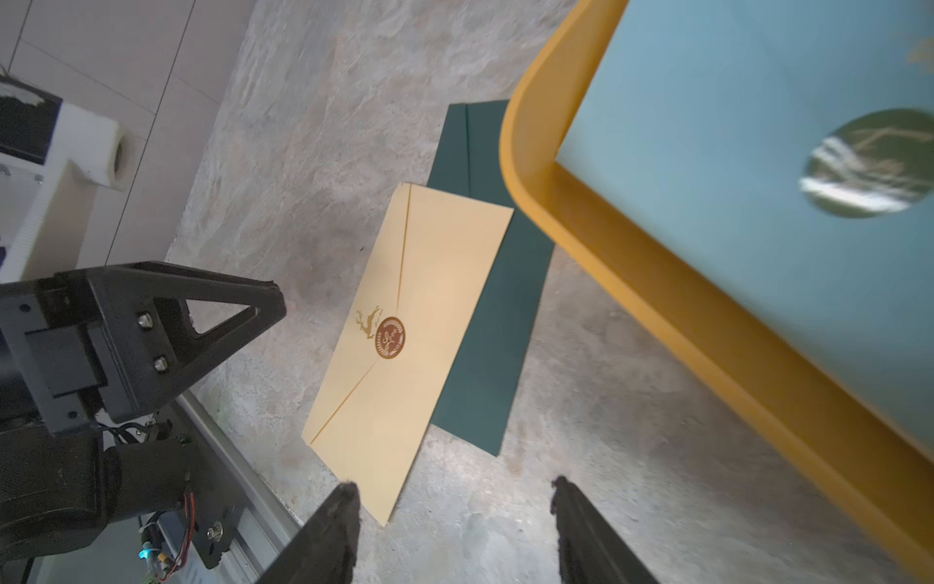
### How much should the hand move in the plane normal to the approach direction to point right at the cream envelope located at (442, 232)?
1.0 cm to the left, 2.6 cm up

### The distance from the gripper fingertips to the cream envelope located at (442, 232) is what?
18.6 cm

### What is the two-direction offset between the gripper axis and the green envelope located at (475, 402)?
1.3 cm to the right, 5.9 cm down

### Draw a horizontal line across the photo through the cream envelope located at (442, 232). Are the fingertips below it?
yes

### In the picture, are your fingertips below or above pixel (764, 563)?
above

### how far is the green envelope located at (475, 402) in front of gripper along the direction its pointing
10.4 cm

